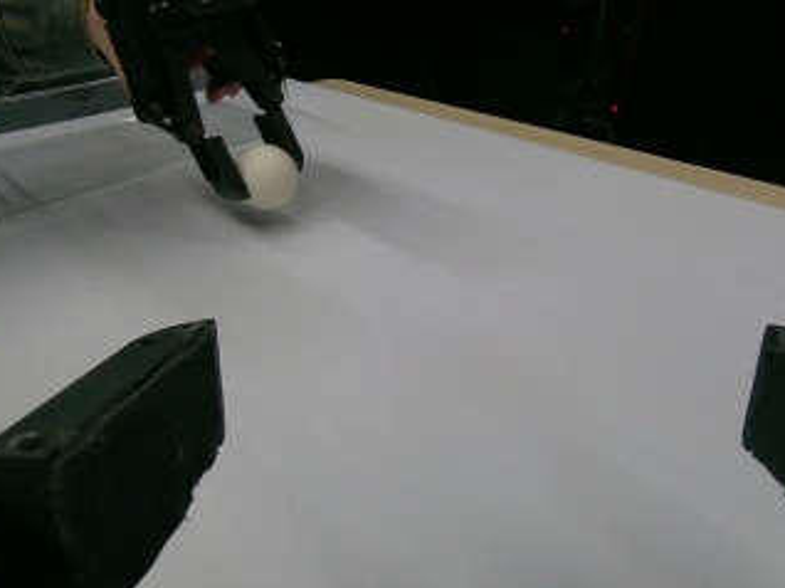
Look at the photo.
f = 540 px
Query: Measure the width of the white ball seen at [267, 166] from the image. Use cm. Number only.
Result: 3.1
